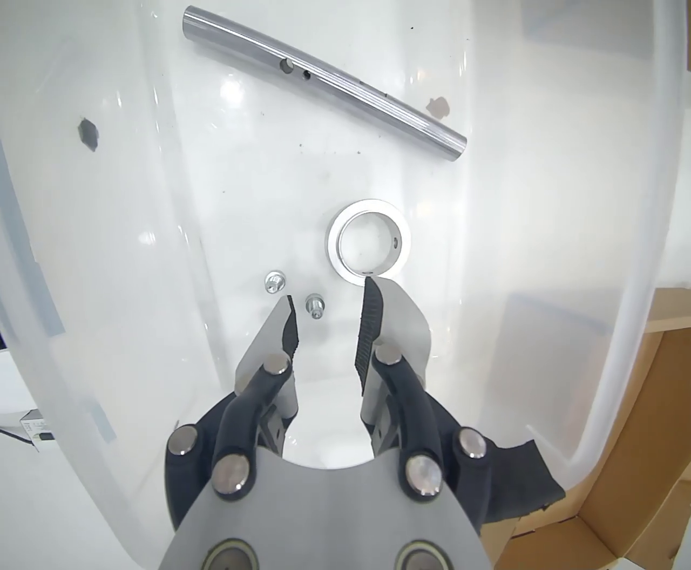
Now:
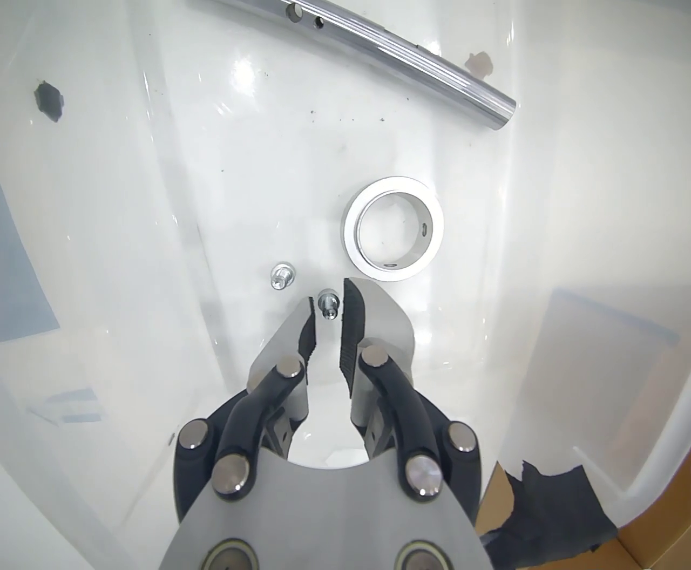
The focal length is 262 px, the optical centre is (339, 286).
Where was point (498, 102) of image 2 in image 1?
[452, 139]
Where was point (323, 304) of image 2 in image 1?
[311, 307]
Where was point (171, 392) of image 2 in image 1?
[168, 391]
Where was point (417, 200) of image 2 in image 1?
[388, 219]
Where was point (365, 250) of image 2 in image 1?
[346, 260]
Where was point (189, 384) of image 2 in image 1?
[185, 384]
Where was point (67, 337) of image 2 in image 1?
[71, 340]
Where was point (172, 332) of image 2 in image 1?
[172, 335]
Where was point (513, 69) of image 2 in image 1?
[466, 110]
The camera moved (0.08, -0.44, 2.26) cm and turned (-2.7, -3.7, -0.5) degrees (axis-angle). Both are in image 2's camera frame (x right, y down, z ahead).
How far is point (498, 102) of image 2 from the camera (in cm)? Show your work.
Match in image 1: (452, 139)
Lens distortion: too large to triangulate
Depth ≈ 11.2 cm
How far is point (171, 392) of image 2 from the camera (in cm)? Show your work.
Match in image 1: (168, 391)
Lens distortion: small
Corrected for the turn = (168, 391) rotated by (2.7, 3.7, 0.5) degrees = (193, 372)
Parallax in x = 193 − 171 = 22 px
Pixels from centre = 193 − 339 = -146 px
Depth = (focal length × move right − pixels from centre × move ahead) ÷ parallax = (262 × 0.08 − (-146) × 2.26) ÷ 22 = (20.96 − (-329.96)) ÷ 22 = 350.92 ÷ 22 = 16.0 cm
